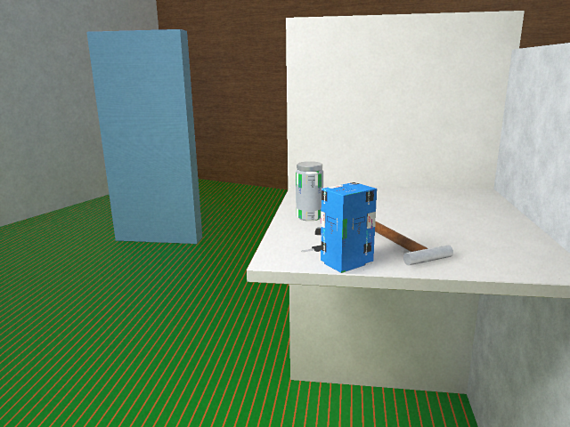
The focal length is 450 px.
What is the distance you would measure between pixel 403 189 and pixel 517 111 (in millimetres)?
413

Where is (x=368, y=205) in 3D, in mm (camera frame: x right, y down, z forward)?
(168, -17, 905)

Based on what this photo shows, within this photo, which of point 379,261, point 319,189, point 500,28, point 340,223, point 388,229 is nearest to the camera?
point 340,223

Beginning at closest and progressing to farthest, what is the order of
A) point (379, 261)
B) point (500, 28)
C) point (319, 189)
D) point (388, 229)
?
point (379, 261) < point (388, 229) < point (319, 189) < point (500, 28)

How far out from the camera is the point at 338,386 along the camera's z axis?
1831 mm

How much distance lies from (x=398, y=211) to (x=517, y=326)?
470 millimetres

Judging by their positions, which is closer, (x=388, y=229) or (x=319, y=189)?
(x=388, y=229)

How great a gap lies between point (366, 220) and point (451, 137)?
29.33 inches

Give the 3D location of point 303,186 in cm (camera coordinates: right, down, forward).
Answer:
(4.9, -7.2, 119.5)

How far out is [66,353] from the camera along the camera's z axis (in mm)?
2071

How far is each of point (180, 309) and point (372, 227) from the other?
1.761 metres

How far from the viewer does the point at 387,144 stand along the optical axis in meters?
1.527

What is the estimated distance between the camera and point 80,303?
8.253 feet

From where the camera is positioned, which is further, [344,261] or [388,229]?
[388,229]

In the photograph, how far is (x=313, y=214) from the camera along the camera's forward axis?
3.986 ft

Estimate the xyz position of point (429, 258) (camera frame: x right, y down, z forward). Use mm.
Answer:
(305, 95, 947)

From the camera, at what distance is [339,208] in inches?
34.51

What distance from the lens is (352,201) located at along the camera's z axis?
87.7 centimetres

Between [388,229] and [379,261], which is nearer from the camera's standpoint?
[379,261]

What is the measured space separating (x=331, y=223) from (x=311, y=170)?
12.03 inches

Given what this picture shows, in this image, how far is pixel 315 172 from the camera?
1185 mm

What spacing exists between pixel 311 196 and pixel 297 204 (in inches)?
2.09

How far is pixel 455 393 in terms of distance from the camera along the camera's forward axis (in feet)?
5.846
